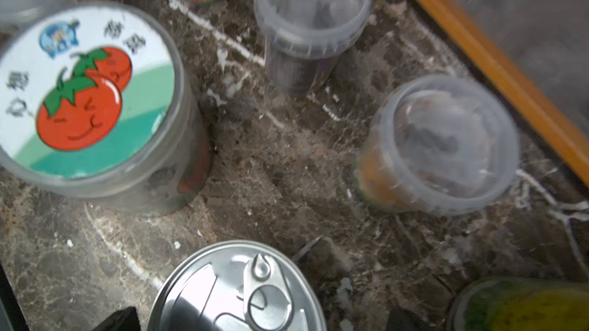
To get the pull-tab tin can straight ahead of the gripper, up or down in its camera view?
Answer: Down.
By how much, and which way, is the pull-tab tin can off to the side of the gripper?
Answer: Left: 1 cm.
